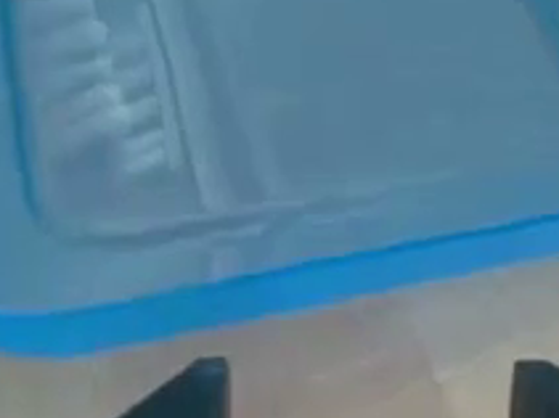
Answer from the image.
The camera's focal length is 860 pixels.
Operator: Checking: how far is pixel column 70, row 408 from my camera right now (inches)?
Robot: Roughly 5.2 inches
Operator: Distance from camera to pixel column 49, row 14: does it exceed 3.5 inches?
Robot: Yes
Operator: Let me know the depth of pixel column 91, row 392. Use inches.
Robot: Roughly 5.3 inches
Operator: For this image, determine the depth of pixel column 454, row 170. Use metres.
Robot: Roughly 0.154 metres
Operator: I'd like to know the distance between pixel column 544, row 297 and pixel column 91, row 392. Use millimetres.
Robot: Roughly 73 millimetres
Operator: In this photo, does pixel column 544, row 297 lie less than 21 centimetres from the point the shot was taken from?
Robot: Yes
